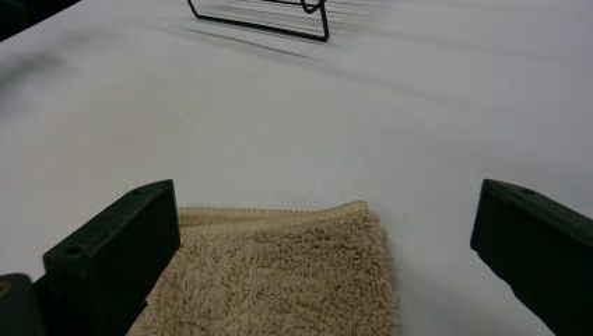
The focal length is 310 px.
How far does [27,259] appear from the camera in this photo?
0.193 meters

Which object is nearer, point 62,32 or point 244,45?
point 244,45

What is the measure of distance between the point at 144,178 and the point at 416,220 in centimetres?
18.1

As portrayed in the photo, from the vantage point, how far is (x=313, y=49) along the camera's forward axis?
0.888 feet

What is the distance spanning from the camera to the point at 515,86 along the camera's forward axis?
19.2cm

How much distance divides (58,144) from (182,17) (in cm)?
22.1

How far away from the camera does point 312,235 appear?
0.150 m

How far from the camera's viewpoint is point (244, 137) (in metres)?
0.219

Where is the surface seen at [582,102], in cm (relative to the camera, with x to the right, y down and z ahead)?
(16.4, -3.7, 17.3)

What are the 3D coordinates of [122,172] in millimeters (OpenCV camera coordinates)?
(-130, 4, 226)

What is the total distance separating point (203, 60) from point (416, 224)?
25.5 centimetres

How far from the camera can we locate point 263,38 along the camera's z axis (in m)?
0.304

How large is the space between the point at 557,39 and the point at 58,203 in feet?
1.221

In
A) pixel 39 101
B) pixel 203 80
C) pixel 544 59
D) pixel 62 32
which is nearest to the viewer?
pixel 544 59

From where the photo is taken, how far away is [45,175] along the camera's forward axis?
245 millimetres

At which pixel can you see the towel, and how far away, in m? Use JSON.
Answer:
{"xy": [280, 279], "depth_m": 0.141}

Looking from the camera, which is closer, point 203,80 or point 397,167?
point 397,167

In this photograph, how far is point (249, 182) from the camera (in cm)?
19.2
